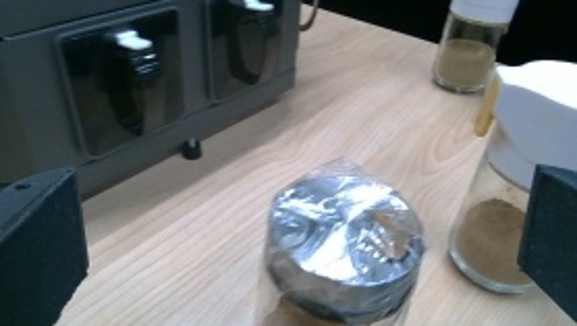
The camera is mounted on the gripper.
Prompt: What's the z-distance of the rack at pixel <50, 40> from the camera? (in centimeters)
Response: About 21cm.

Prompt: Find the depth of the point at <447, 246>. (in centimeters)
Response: About 30cm.

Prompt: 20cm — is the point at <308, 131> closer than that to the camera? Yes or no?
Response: No.

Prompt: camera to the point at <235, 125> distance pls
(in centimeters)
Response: About 39cm.

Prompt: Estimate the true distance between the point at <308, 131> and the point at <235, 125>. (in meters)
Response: About 0.06m.

